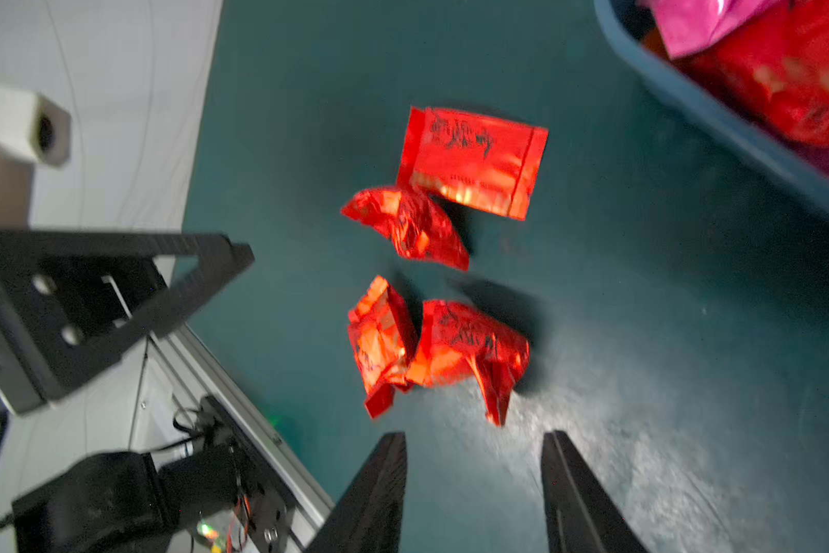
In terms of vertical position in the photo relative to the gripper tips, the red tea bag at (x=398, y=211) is further up.
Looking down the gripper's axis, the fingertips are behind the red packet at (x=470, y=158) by 17.3 cm.
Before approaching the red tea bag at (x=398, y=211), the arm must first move 3.7 cm to the left and 1.7 cm up.
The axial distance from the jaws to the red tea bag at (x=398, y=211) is 14.6 cm.
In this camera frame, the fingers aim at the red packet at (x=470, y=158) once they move up.
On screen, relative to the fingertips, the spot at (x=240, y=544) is lower.
